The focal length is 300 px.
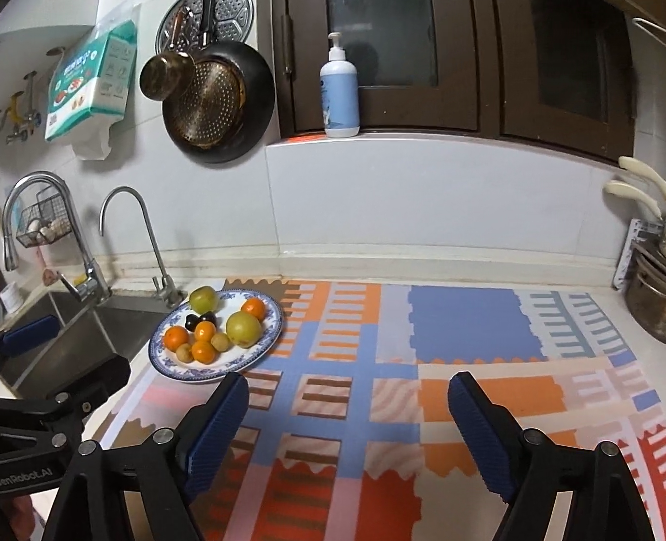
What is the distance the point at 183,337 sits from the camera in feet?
1.262

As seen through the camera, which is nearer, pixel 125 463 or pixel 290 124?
pixel 125 463

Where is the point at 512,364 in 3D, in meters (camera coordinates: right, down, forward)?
(0.230, 0.118, 0.319)

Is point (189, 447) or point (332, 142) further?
point (332, 142)

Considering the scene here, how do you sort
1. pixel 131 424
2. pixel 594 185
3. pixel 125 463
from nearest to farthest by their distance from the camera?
pixel 125 463 → pixel 131 424 → pixel 594 185

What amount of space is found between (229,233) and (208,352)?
27.3cm

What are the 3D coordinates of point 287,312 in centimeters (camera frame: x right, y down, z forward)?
(-7.2, 6.6, 46.8)

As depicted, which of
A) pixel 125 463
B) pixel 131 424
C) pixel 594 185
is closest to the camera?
pixel 125 463

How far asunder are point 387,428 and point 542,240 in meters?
0.442

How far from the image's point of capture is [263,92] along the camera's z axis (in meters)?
0.402

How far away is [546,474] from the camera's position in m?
0.047

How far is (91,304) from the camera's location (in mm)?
581

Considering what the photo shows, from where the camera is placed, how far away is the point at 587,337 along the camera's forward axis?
331 mm

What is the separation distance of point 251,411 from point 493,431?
11.54 inches

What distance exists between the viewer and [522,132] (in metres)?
0.427

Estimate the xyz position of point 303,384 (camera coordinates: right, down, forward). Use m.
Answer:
(-0.035, 0.134, 0.333)

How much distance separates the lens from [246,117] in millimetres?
413

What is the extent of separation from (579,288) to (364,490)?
21.38 inches

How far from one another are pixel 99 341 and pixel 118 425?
0.286 meters

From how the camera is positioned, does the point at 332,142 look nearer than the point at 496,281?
Yes

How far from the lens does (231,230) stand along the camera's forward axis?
22.14 inches

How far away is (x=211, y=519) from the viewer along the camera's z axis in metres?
0.182

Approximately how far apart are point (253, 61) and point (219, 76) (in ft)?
0.191
